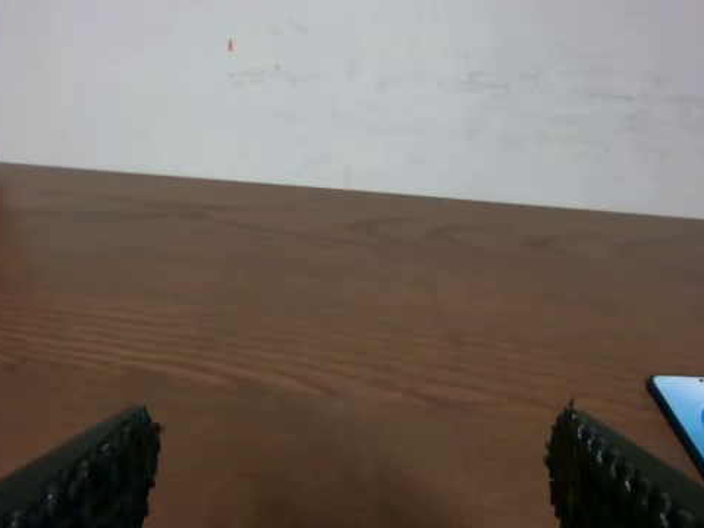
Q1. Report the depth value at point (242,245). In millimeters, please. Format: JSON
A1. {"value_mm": 491}

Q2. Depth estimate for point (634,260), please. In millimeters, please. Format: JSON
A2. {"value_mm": 497}

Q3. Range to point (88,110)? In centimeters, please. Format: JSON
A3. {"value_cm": 60}

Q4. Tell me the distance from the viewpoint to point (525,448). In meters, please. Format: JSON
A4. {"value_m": 0.29}

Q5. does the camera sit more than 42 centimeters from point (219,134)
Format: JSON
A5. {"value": true}

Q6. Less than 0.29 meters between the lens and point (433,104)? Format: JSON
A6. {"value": false}

